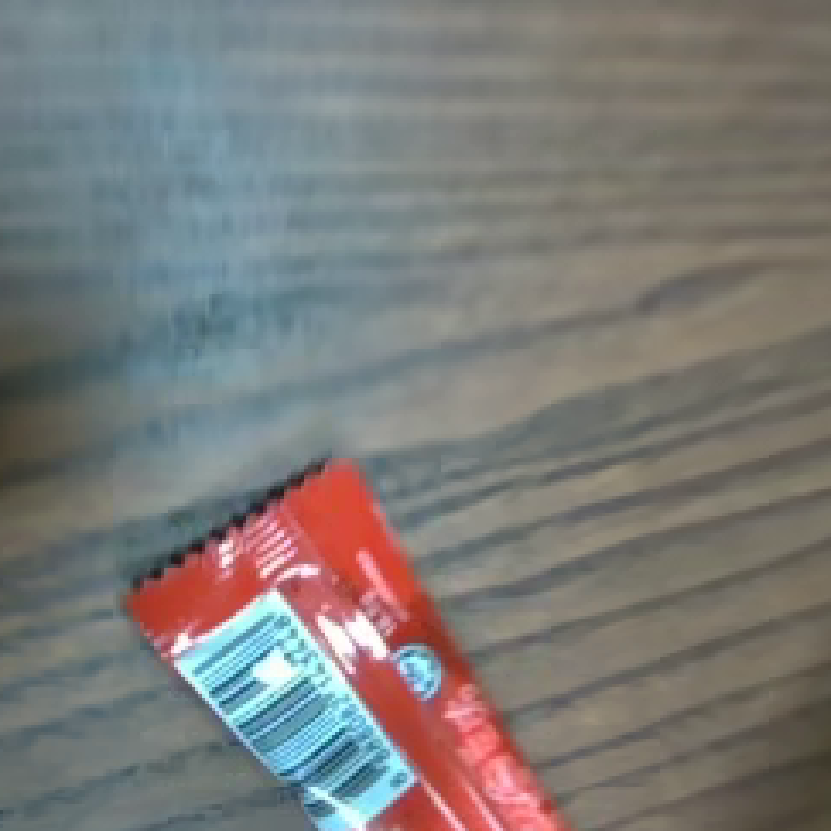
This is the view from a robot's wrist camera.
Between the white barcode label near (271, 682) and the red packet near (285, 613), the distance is 0.9 cm.
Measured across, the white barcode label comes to 1.6 cm.
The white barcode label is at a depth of 15.0 cm.
